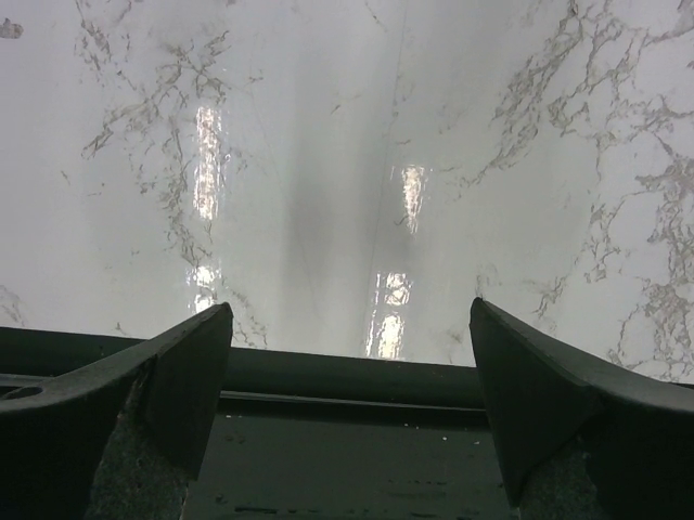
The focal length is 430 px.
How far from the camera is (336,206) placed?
0.680 feet

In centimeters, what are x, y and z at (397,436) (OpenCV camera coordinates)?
(2.5, 10.1, 24.4)

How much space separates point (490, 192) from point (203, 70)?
0.15 meters

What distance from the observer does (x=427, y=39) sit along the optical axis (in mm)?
190

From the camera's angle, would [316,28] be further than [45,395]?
Yes

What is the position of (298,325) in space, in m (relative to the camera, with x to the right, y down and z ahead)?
(-0.029, 0.034, 0.223)

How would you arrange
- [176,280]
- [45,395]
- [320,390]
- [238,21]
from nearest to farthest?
[45,395] → [238,21] → [176,280] → [320,390]

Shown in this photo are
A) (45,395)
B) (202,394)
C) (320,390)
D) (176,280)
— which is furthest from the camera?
(320,390)

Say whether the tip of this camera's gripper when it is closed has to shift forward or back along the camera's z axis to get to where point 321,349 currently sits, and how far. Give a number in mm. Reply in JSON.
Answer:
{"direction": "forward", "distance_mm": 78}

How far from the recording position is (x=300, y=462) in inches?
9.54

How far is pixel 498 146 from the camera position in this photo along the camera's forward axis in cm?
20.4

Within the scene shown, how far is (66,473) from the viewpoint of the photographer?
0.07m

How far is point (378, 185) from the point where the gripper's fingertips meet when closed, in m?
0.08

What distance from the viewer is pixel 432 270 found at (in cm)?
21.9

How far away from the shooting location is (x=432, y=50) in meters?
0.19

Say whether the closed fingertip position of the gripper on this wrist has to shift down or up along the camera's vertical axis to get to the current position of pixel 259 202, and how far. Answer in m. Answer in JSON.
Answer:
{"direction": "up", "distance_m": 0.047}

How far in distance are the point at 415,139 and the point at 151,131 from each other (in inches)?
4.82

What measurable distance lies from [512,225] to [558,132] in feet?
0.16

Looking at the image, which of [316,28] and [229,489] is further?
[229,489]

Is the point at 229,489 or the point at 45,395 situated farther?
the point at 229,489

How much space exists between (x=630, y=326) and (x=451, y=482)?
0.14 meters

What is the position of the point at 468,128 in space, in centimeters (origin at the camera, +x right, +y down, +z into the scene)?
(5.5, -6.3, 20.1)

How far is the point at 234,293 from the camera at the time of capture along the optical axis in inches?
8.51

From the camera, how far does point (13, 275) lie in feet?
0.68

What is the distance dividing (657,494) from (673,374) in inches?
9.30

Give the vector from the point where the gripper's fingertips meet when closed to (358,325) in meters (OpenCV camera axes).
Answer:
(0.004, 0.015, 0.076)
